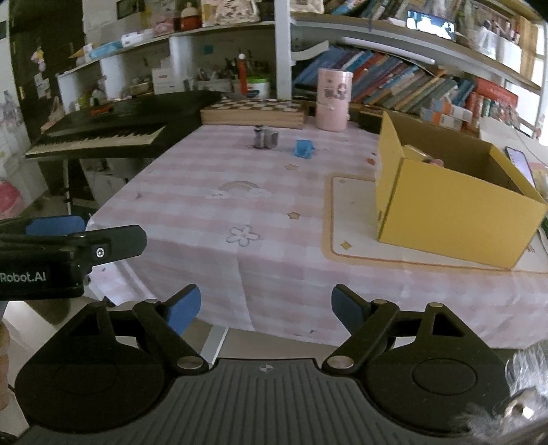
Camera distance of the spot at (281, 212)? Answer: about 13.9 inches
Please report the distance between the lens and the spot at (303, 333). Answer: about 14.8 inches
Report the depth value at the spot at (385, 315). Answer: about 3.0 inches
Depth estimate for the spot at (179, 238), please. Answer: about 12.5 inches
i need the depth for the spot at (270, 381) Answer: about 2.0 inches
